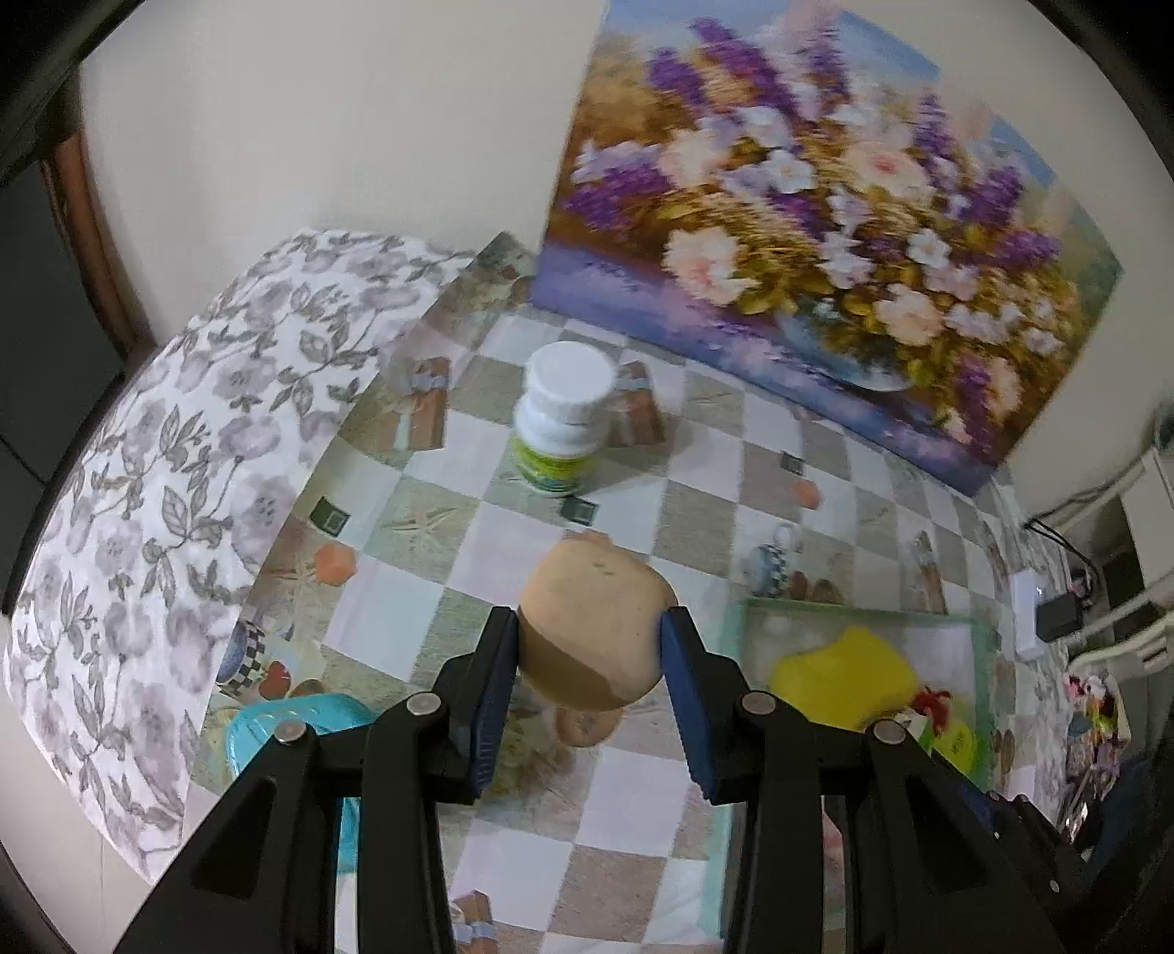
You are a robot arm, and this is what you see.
Which way, left or right, should the flower painting be pushed, as seen from the camera, to bring it to the middle of the picture? Return JSON. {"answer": "left"}
Scrolling through this picture from its lower end, which of the white bottle at 560,412 or the flower painting do you come across first? Return JSON. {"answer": "the white bottle"}
Which side edge, right or left, would the flower painting leave the frame through if it took the shortest horizontal path out? Return JSON. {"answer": "right"}
